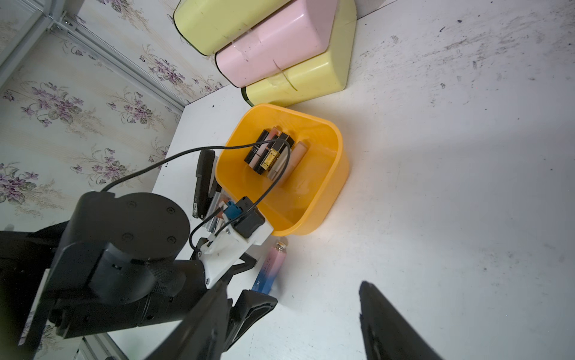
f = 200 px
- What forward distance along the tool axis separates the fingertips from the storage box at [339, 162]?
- Approx. 172 millimetres
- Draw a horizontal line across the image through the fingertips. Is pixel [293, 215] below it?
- No
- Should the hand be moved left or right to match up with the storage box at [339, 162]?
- Right
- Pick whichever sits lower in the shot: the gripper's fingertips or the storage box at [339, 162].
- The gripper's fingertips
